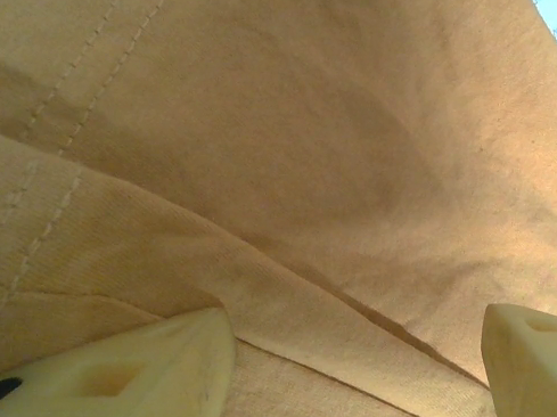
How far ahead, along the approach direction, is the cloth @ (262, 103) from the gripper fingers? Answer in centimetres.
2.5 centimetres
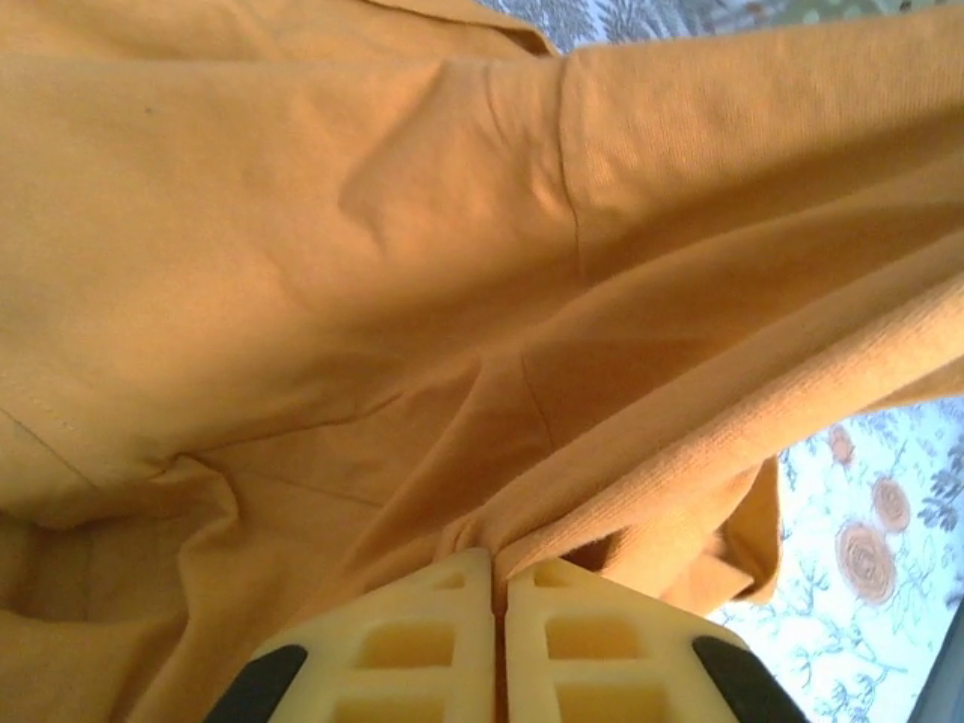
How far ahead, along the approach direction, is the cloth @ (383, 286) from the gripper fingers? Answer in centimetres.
9.0 centimetres
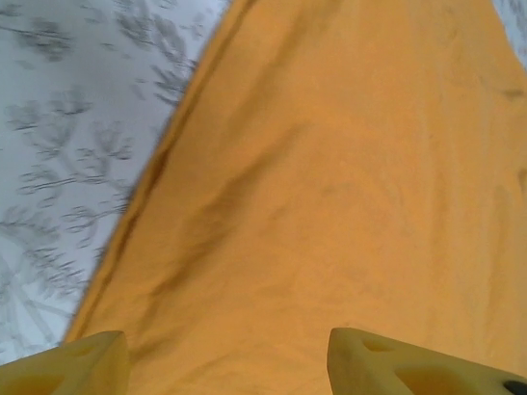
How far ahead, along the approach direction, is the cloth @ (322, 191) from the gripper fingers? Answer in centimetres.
16.2 centimetres
